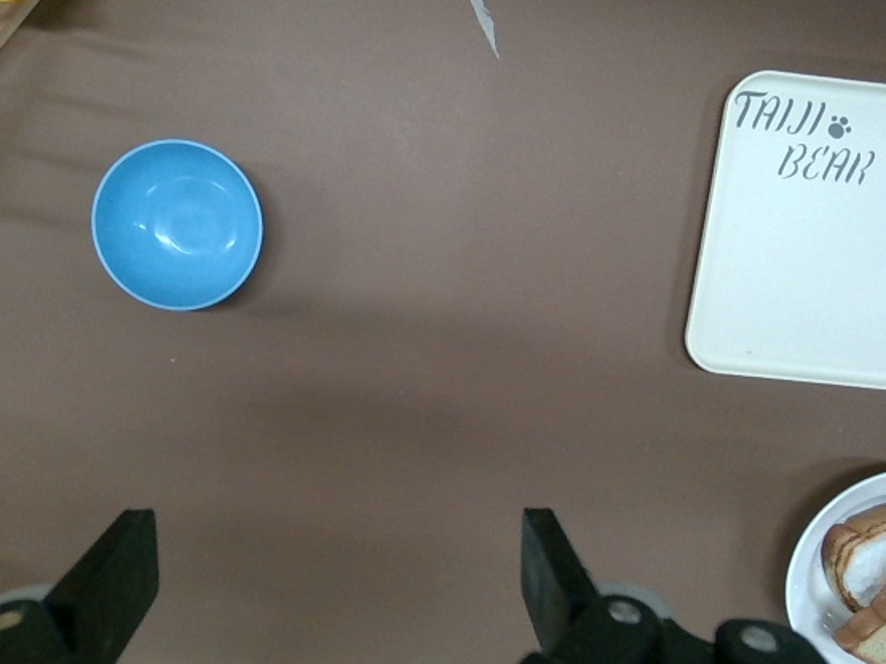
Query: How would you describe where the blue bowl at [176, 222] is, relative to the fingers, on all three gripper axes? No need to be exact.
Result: 16 cm to the left; 9 cm up; 37 cm forward
